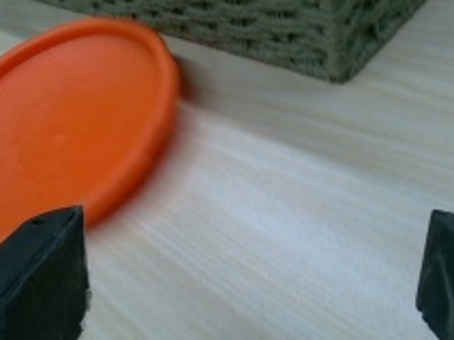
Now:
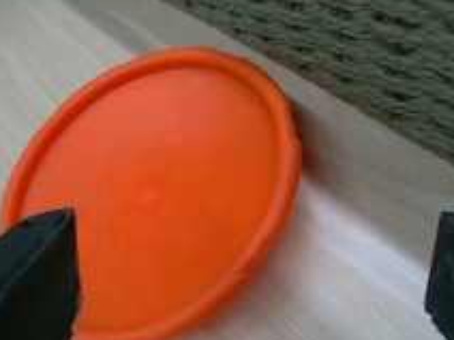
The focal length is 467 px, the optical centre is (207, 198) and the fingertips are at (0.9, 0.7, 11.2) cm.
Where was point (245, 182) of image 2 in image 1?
[133, 107]
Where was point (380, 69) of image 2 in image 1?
[227, 3]
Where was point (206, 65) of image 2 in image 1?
[100, 30]
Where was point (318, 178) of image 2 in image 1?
[194, 101]
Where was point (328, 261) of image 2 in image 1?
[205, 155]
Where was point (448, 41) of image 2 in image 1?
out of view
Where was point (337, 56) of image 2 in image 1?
[200, 6]
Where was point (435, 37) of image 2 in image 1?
out of view
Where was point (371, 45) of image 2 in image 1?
out of view
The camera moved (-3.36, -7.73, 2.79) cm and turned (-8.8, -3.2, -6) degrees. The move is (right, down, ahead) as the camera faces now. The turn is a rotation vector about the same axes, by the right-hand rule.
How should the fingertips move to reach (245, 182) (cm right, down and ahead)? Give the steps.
Match in image 1: (133, 107)
Lens distortion: small
Corrected for the turn = (133, 107) rotated by (8.8, 3.2, 6) degrees = (171, 24)
Disparity in y = 24 - 182 = -158 px
Pixels from centre = 24 - 198 = -174 px
Depth = (focal length × move down - pixels from centre × move ahead) / disparity = (467 × (-7.73) - (-174) × 2.79) / (-158) = (-3609.91 - (-485.46)) / (-158) = -3124.45 / (-158) = 19.8 cm
Right of the camera = (x - centre x) × depth / focal length = (245 - 207) × 19.8 / 467 = 1.6 cm
Down from the camera = (y - centre y) × depth / focal length = (182 - 198) × 19.8 / 467 = -0.7 cm
Offset = (right, down, depth) - fingertips = (1.6, -0.7, 19.8) - (0.9, 0.7, 11.2) = (0.7, -1.4, 8.6) cm
Between the fingers? no
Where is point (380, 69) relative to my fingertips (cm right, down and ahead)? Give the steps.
Match in image 1: (227, 3)
Lens distortion: small
Corrected for the turn = (227, 3) rotated by (8.8, 3.2, 6) degrees = (282, -84)
Disparity in y = -84 - 69 = -153 px
Pixels from centre = -84 - 198 = -282 px
Depth = (focal length × move down - pixels from centre × move ahead) / disparity = (467 × (-7.73) - (-282) × 2.79) / (-153) = (-3609.91 - (-786.78)) / (-153) = -2823.13 / (-153) = 18.5 cm
Right of the camera = (x - centre x) × depth / focal length = (380 - 207) × 18.5 / 467 = 6.9 cm
Down from the camera = (y - centre y) × depth / focal length = (69 - 198) × 18.5 / 467 = -5.1 cm
Offset = (right, down, depth) - fingertips = (6.9, -5.1, 18.5) - (0.9, 0.7, 11.2) = (6.0, -5.8, 7.3) cm
Between the fingers? no
